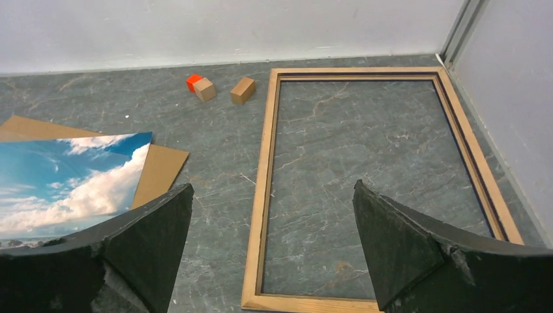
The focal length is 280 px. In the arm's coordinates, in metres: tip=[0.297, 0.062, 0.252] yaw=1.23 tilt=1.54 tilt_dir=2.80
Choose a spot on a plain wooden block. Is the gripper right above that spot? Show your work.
Plain wooden block: pixel (242, 90)
Where the gripper would land: (290, 292)
Offset right in the picture ≈ -0.076 m
Offset up in the picture ≈ 0.346 m
Picture right, in the arm's axes = (cos(yaw), sin(yaw)) = (cos(1.23), sin(1.23)) = (0.334, 0.942)
Picture up, in the arm's axes = (-sin(yaw), cos(yaw)) = (-0.942, 0.334)
Move = offset right × picture right + offset up × picture up = -0.076 × (0.334, 0.942) + 0.346 × (-0.942, 0.334) = (-0.351, 0.044) m
New position = tip + move = (0.297, 0.062) + (-0.351, 0.044) = (-0.054, 0.106) m
Distance to move = √((-0.351)² + 0.044²) = 0.354 m
Lined up (within 0.02 m)? 0.354 ≥ 0.02, so no
